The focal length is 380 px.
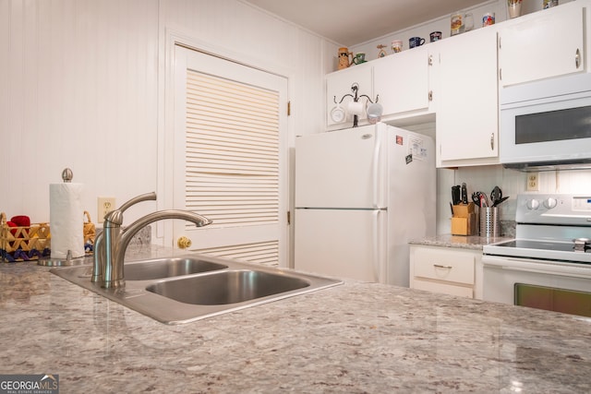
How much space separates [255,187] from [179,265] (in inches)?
46.8

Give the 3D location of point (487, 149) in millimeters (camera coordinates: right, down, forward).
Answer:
(1163, -286, 2326)

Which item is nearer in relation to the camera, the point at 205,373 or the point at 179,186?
the point at 205,373

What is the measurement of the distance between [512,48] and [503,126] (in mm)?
469

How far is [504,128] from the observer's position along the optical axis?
2188 millimetres

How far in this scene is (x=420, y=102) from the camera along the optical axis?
2627 millimetres

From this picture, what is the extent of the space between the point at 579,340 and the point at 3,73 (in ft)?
7.03

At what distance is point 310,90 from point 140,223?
7.65 feet

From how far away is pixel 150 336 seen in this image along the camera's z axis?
657mm

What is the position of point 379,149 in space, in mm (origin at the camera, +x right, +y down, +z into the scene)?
(524, -292, 2377)

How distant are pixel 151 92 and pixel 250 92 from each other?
29.3 inches

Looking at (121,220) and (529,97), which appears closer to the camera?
(121,220)

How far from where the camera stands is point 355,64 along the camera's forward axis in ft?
10.3

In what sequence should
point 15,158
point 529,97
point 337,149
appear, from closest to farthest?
1. point 15,158
2. point 529,97
3. point 337,149

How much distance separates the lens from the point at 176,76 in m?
2.26

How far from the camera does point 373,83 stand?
2.88m

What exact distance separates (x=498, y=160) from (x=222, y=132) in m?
1.72

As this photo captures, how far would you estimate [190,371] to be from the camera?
52 cm

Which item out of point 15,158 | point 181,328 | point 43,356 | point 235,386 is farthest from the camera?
point 15,158

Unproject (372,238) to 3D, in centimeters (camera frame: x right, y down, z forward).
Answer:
(48, 26, 238)

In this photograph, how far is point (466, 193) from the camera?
271 centimetres

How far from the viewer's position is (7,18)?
166 cm
